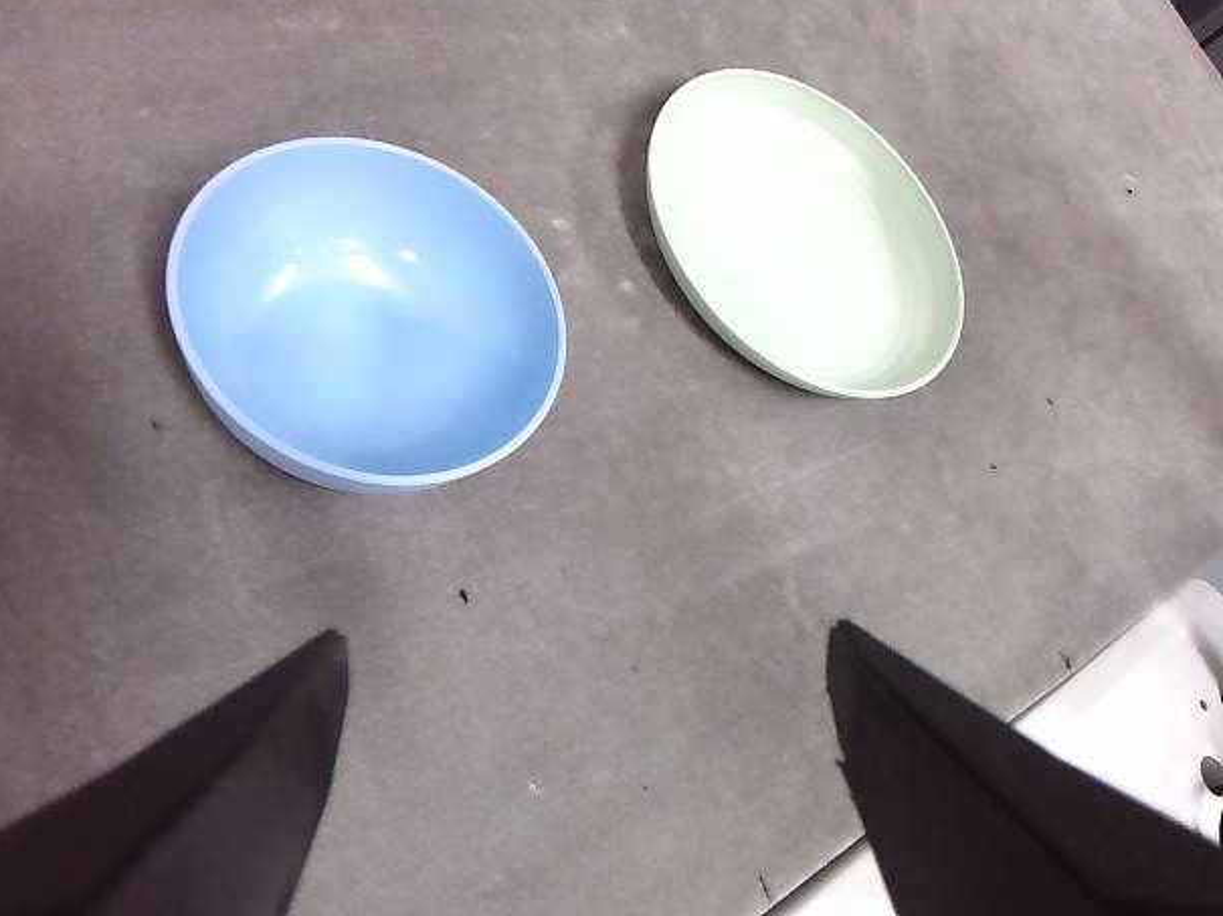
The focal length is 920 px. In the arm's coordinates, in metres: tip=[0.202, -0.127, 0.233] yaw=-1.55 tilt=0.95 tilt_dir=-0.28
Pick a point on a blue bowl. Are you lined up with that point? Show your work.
Blue bowl: at (366, 310)
Where the gripper would land if lowered vertically: (335, 841)
Error right in the image ≈ -0.018 m (as if seen from straight overhead; perspective puts the point's pixel right of the landing spot)
Error up in the image ≈ 0.189 m
Image right, in the arm's axes = (cos(yaw), sin(yaw)) = (cos(-1.55), sin(-1.55)) = (0.021, -1.000)
Image up, in the arm's axes = (-sin(yaw), cos(yaw)) = (1.000, 0.021)
Move = error right · image right + error up · image up = -0.018 · (0.021, -1.000) + 0.189 · (1.000, 0.021) = (0.189, 0.022) m
Goal = tip + move = (0.202, -0.127) + (0.189, 0.022) = (0.391, -0.105) m
Distance to move = √(0.189² + 0.022²) = 0.190 m
Lined up (within 0.02 m)? 0.190 ≥ 0.02, so no
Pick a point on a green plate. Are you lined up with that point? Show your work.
Green plate: at (803, 237)
Where the gripper would land if lowered vertically: (335, 841)
Error right in the image ≈ 0.210 m
Error up in the image ≈ 0.315 m
Image right, in the arm's axes = (cos(yaw), sin(yaw)) = (cos(-1.55), sin(-1.55)) = (0.021, -1.000)
Image up, in the arm's axes = (-sin(yaw), cos(yaw)) = (1.000, 0.021)
Move = error right · image right + error up · image up = 0.210 · (0.021, -1.000) + 0.315 · (1.000, 0.021) = (0.319, -0.203) m
Goal = tip + move = (0.202, -0.127) + (0.319, -0.203) = (0.521, -0.330) m
Distance to move = √(0.319² + (-0.203)²) = 0.378 m
Lined up (within 0.02 m)? 0.378 ≥ 0.02, so no
